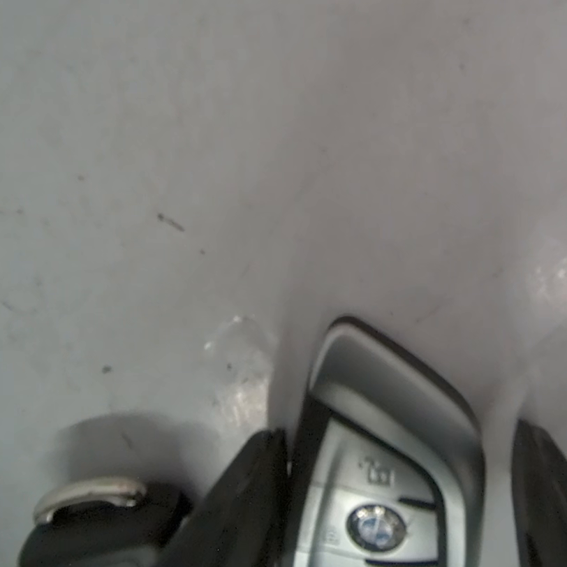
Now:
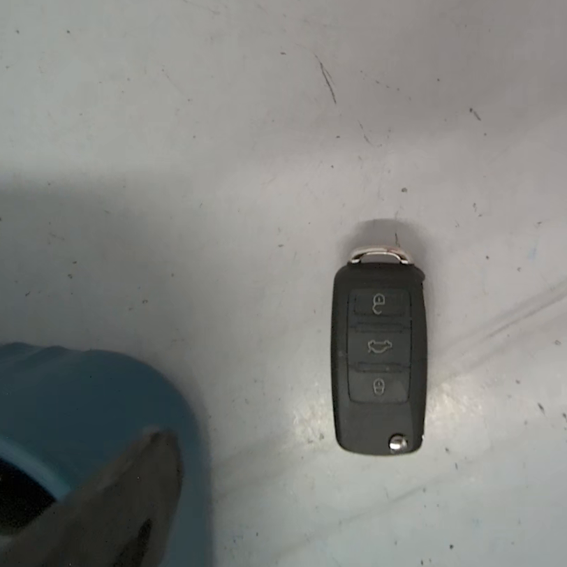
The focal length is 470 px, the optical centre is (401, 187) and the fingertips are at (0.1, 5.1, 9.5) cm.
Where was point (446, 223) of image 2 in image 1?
[196, 402]
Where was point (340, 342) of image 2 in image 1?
out of view
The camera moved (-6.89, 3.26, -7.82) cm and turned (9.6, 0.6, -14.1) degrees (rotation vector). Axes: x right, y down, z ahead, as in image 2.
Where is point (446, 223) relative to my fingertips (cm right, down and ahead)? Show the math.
Match in image 1: (196, 402)
Lens distortion: small
Without the rotation = (196, 402) rotated by (-9.6, -0.6, 14.1) degrees = (111, 441)
Disparity in x = 111 − 446 = -335 px
Pixels from centre = 111 − 401 = -290 px
Depth = (focal length × move right − pixels from centre × move ahead) ÷ disparity = (470 × (-6.89) − (-290) × (-7.82)) ÷ (-335) = (-3238.3 − 2267.8) ÷ (-335) = -5506.1 ÷ (-335) = 16.4 cm
Right of the camera = (x − centre x) × depth ÷ focal length = (446 − 401) × 16.4 ÷ 470 = 1.6 cm
Down from the camera = (y − centre y) × depth ÷ focal length = (223 − 187) × 16.4 ÷ 470 = 1.3 cm
Offset = (right, down, depth) − fingertips = (1.6, 1.3, 16.4) − (0.1, 5.1, 9.5) = (1.5, -3.8, 6.9) cm
Would closing now pinch that exact spot? no
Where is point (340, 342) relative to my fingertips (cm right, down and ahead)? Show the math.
Match in image 1: out of view, so can't triangulate
Depth ≈ 15.7 cm
Right of the camera ≈ -2.0 cm
Down from the camera ≈ 4.8 cm
Offset = (right, down, depth) − fingertips = (-2.0, 4.8, 15.7) − (0.1, 5.1, 9.5) = (-2.1, -0.3, 6.2) cm
Would closing now pinch that exact spot? no
